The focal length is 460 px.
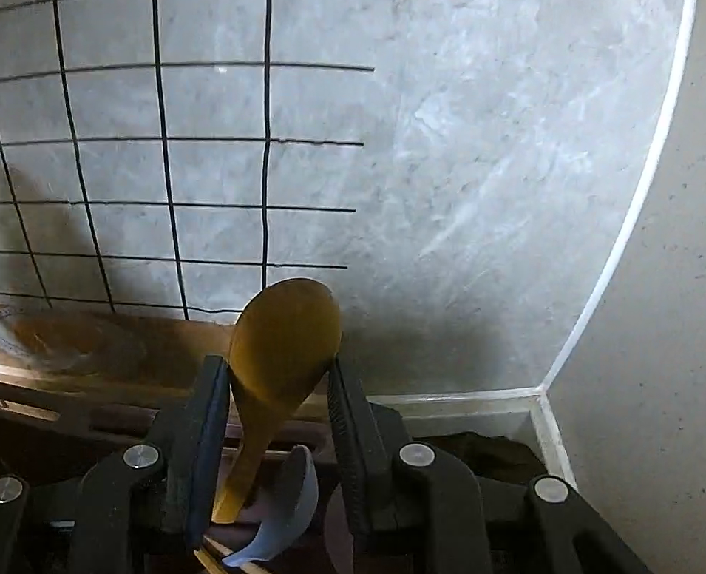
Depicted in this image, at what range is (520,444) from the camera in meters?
0.278

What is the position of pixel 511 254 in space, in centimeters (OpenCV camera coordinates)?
(7.9, -1.5, 21.6)

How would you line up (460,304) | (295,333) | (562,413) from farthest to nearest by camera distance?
1. (562,413)
2. (460,304)
3. (295,333)

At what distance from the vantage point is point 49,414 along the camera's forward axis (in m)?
0.172

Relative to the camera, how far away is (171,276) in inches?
8.09

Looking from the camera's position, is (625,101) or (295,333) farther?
(625,101)

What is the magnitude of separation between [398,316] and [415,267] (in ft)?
0.105

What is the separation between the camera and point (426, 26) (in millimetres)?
143

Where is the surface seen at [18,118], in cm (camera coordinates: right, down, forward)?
(-13.8, -7.0, 14.3)

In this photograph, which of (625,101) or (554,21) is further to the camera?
(625,101)

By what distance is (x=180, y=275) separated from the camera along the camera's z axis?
20.7 cm

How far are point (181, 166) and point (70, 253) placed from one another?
0.259 ft

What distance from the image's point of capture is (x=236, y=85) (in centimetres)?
15.1

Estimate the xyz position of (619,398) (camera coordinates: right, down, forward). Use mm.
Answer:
(149, 63, 216)

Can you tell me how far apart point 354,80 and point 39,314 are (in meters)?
0.211

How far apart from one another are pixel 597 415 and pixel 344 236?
0.597 ft

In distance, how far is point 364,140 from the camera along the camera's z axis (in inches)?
6.74

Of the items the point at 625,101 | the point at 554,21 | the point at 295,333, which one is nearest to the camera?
the point at 295,333

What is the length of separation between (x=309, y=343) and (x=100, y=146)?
121 mm

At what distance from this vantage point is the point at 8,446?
159 millimetres

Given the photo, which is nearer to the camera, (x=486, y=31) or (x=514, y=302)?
(x=486, y=31)

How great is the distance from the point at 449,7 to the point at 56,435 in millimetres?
238

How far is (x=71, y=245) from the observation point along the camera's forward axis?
0.188 meters
